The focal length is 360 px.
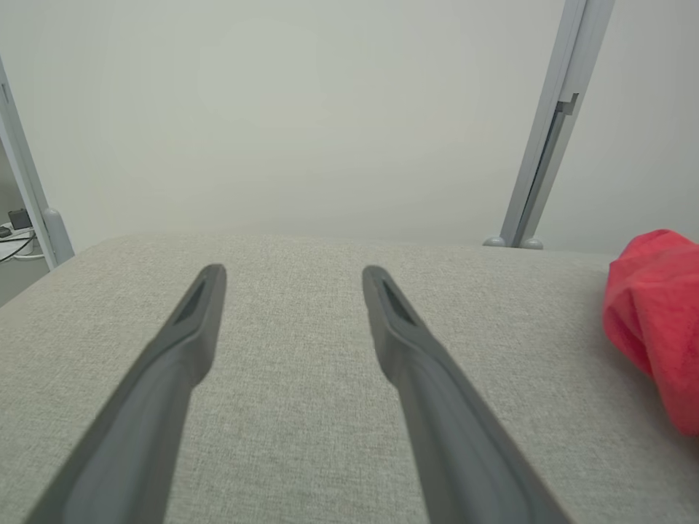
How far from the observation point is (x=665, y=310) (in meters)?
0.21

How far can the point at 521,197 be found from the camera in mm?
687

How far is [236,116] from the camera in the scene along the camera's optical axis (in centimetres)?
61.6

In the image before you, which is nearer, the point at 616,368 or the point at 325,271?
the point at 616,368

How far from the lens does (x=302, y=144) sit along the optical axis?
0.64 meters

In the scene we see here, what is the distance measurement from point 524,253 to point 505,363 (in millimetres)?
204

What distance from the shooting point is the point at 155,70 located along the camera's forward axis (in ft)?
1.89

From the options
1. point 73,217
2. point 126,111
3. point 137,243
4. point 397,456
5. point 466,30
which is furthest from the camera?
point 73,217

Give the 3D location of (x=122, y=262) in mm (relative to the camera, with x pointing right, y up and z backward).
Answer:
(-245, -1, -357)

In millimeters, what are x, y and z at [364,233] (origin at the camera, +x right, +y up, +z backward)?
(29, 56, -725)

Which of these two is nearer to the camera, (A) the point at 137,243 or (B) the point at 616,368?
(B) the point at 616,368

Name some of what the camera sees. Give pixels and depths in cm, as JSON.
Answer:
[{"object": "wall", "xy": [276, 110], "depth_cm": 61.0}]

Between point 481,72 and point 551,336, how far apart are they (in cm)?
46.5

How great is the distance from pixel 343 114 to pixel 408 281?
1.282ft

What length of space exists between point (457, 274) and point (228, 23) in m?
0.53

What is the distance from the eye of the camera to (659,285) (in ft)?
0.74

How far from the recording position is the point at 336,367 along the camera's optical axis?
0.793 feet

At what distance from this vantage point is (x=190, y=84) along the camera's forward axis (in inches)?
23.16
